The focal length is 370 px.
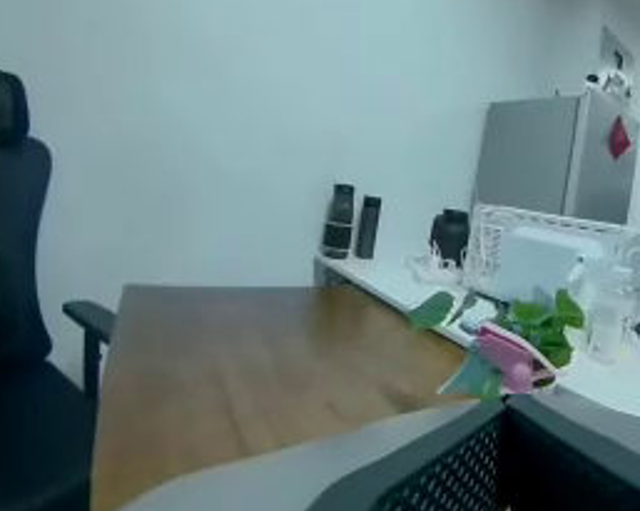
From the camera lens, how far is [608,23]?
52.54 inches

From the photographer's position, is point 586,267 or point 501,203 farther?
point 501,203

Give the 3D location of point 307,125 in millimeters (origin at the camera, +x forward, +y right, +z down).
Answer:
(1199, -55, -405)

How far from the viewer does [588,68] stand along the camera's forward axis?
4.535ft

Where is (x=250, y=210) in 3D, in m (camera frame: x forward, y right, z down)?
(1.213, -0.214, -0.133)

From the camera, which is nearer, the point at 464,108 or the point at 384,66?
the point at 384,66

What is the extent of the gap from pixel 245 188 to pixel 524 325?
95.5 centimetres

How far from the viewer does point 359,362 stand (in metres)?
0.628

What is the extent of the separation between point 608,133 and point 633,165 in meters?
0.271

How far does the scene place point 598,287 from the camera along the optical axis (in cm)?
55.9

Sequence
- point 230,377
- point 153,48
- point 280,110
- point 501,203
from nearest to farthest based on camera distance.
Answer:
point 230,377 → point 153,48 → point 280,110 → point 501,203

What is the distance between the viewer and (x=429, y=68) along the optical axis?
4.184ft

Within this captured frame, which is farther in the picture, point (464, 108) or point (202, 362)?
point (464, 108)

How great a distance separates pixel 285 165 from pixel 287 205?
125mm

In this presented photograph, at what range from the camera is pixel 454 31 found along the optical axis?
126.4 cm

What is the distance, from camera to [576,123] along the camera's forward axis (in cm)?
101.8

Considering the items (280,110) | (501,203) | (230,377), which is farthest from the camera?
(501,203)

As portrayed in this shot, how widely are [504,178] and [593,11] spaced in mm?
1139

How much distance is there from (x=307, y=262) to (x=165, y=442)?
3.042 ft

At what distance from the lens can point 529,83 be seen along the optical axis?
1.457m

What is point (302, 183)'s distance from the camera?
124.2 centimetres

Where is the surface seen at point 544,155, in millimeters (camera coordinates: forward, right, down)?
(1149, 785, -355)

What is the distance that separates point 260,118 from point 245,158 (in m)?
0.126
